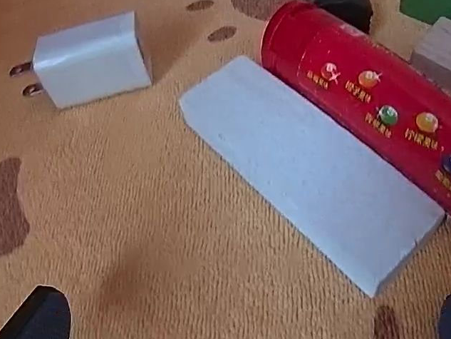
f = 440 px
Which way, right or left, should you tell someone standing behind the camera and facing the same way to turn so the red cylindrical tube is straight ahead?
Right
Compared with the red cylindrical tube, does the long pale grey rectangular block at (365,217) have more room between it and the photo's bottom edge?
No
